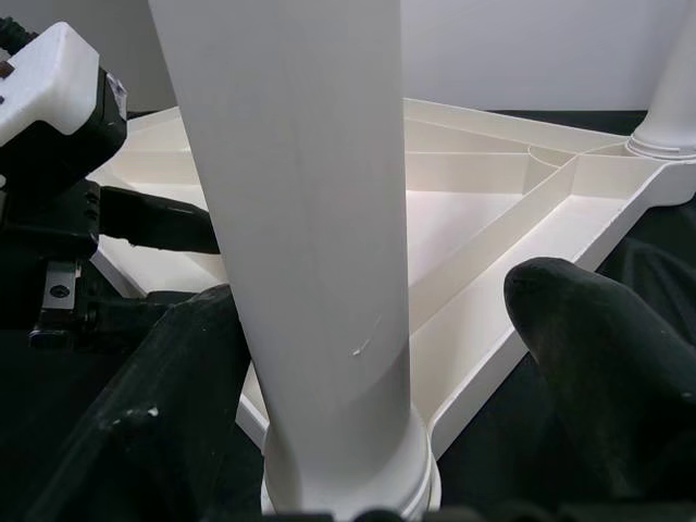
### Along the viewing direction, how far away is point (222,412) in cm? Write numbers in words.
seven centimetres

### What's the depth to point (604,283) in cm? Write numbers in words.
eight centimetres

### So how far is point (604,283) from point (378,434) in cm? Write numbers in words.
five centimetres

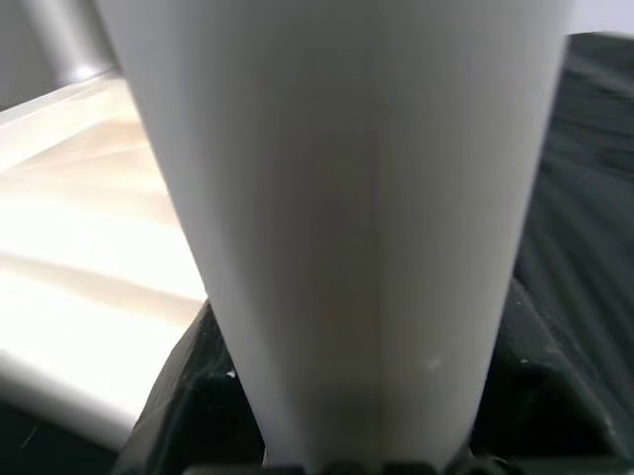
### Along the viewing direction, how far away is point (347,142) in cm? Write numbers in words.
five centimetres

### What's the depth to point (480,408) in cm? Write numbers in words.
six centimetres

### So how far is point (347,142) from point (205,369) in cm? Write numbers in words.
four centimetres

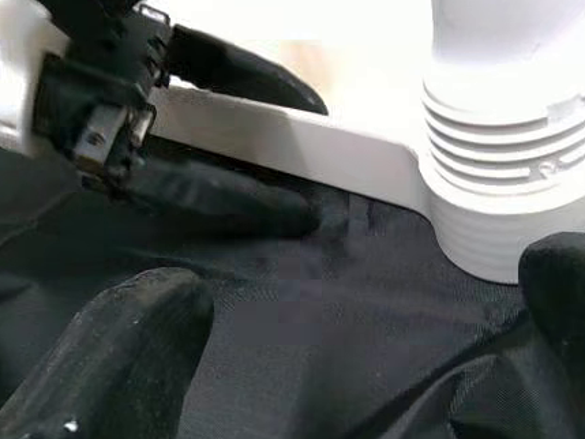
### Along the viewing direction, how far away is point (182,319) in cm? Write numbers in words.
nine centimetres

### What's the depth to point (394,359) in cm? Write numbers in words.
nineteen centimetres

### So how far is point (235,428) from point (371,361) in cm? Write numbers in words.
five centimetres

